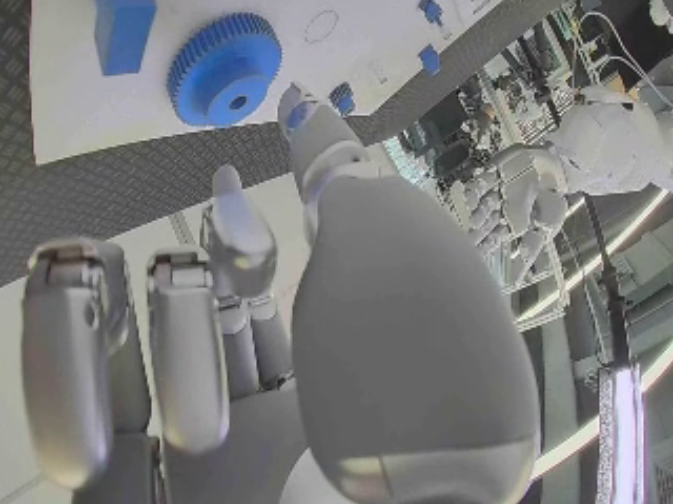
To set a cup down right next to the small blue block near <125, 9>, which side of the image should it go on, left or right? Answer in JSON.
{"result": "left"}

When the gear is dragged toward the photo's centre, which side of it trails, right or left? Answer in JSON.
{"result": "left"}

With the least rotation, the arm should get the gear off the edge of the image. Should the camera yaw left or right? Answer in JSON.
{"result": "right"}

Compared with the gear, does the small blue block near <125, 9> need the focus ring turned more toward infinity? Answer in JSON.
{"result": "no"}

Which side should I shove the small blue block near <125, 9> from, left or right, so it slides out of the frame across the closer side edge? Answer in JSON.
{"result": "right"}

